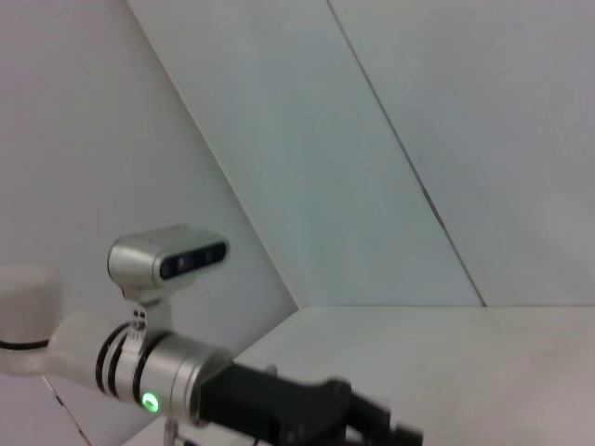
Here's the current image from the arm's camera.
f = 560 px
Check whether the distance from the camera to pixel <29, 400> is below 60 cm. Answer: No.
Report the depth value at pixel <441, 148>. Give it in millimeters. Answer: It's about 572 mm away.
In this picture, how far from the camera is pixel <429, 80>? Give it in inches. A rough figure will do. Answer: Maybe 21 in.
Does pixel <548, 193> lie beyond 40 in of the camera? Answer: No.
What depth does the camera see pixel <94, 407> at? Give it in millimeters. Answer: About 790 mm from the camera.
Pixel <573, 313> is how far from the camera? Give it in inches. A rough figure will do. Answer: About 22 in from the camera.
